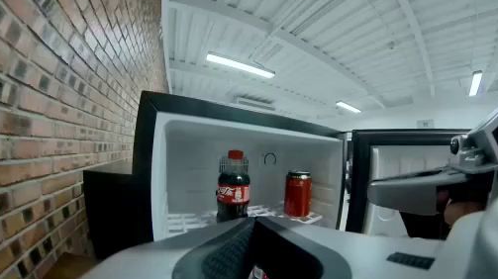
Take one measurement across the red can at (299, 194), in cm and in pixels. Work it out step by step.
True size ≈ 6.3 cm
Edge pixels: (285, 194), (311, 194)
Size in pixels = 311 − 285 = 26 px
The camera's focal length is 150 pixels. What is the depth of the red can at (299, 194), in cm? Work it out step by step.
Depth = focal length × true size ÷ size in pixels = 150 × 6.3 ÷ 26 = 36.3 cm
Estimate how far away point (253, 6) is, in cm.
140.4
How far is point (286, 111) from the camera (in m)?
4.541
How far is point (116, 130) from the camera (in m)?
0.783
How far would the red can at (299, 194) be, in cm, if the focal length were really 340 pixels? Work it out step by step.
Depth = focal length × true size ÷ size in pixels = 340 × 6.3 ÷ 26 = 82.4 cm
